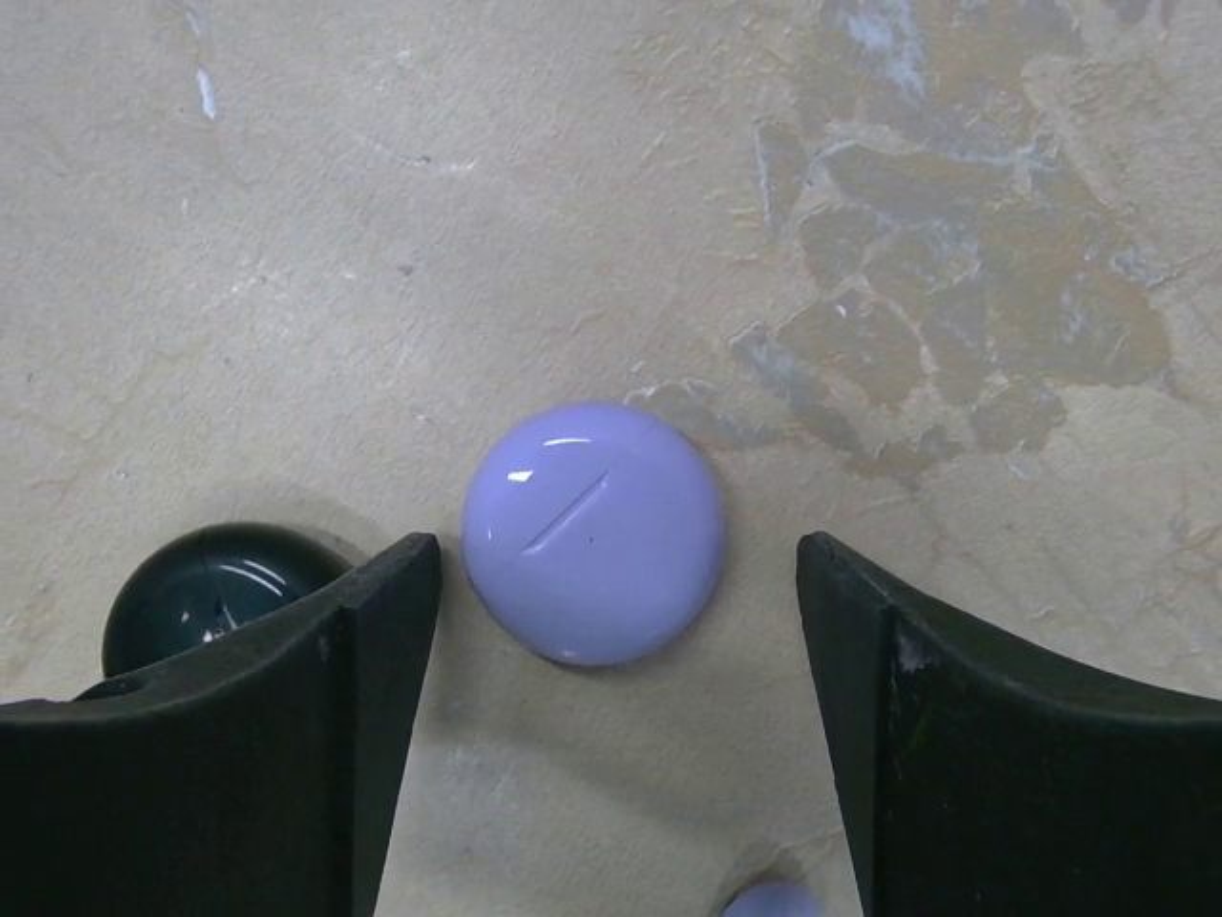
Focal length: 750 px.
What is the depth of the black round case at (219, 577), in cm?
13.2
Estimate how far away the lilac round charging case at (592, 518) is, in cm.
14.3
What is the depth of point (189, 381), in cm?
15.2
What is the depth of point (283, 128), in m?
0.15
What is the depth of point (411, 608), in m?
0.13
